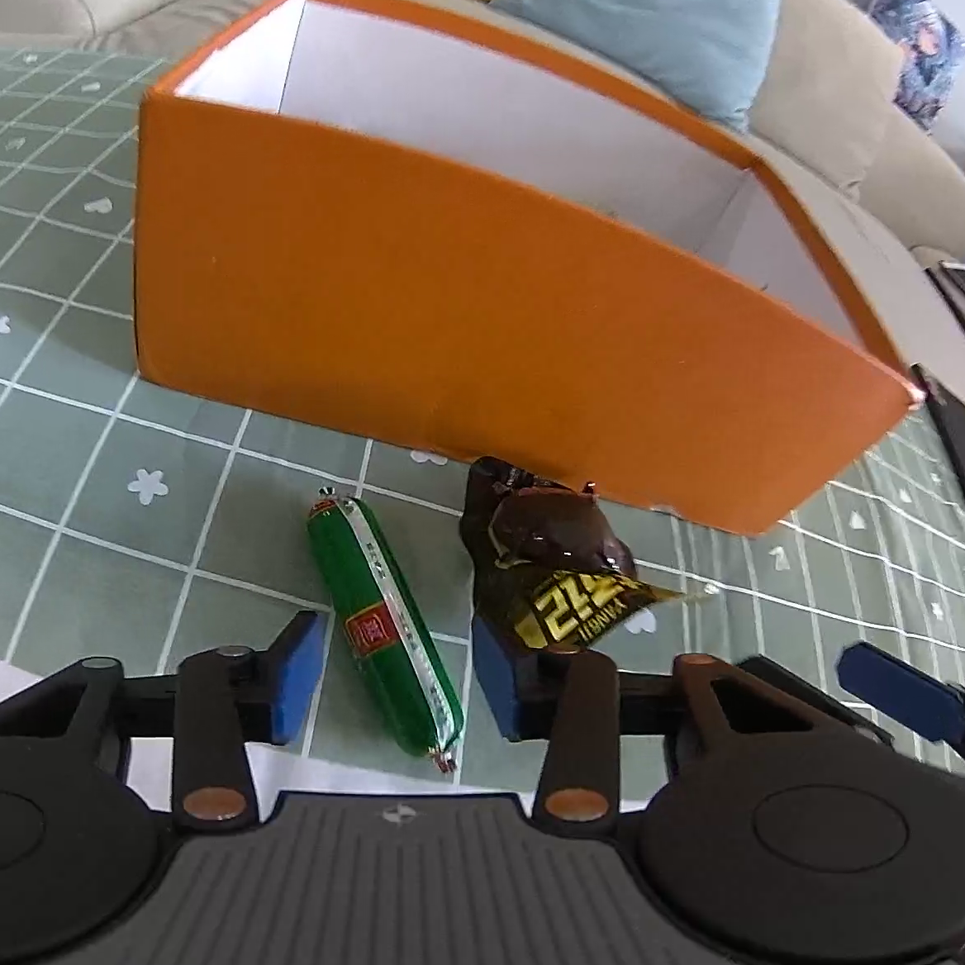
1 centimeter of clearance, enough for the green sausage stick? Answer in JSON.
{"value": false}

Please report the distance between the lens and the green sausage stick. Answer in centimeters. Answer in JSON.
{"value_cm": 17.2}

Estimate the distance between the camera and the dark brown snack packet near (558, 581). Answer in centimeters. Answer in JSON.
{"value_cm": 18.2}

